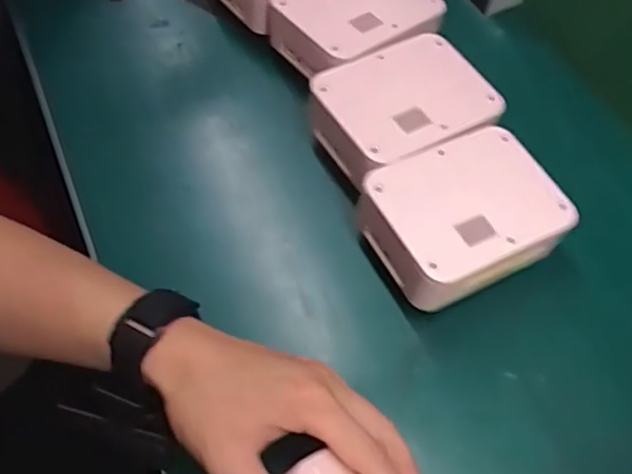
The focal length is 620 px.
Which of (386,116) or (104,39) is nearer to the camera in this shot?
(386,116)

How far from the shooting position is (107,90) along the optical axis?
63.5 centimetres

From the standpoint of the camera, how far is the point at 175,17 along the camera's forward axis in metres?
0.609

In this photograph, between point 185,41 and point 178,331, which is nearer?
point 178,331

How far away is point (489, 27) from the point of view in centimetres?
56.7

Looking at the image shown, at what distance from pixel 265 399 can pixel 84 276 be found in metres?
0.132

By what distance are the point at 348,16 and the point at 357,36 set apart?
24 millimetres

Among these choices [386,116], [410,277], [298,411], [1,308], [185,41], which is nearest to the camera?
[298,411]

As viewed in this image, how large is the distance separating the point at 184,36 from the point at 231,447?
1.457 feet

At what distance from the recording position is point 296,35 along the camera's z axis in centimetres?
50.0

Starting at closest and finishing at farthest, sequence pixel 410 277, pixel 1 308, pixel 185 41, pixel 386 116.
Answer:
pixel 1 308 → pixel 410 277 → pixel 386 116 → pixel 185 41

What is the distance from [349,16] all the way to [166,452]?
36.1cm

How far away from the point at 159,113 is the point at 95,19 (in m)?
0.107

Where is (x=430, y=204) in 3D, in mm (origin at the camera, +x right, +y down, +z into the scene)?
(78, -22, 427)

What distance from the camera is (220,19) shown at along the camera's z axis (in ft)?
1.945

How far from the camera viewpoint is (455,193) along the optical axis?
0.437m

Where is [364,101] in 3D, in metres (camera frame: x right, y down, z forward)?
(0.037, -0.101, 0.468)

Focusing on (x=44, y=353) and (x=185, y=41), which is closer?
(x=44, y=353)

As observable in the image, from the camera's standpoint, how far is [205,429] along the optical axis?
12.21 inches

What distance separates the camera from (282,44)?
0.517 metres

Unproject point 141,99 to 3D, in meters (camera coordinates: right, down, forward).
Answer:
(-0.176, -0.139, 0.634)

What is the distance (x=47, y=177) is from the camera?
2.501ft

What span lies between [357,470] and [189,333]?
0.117 m
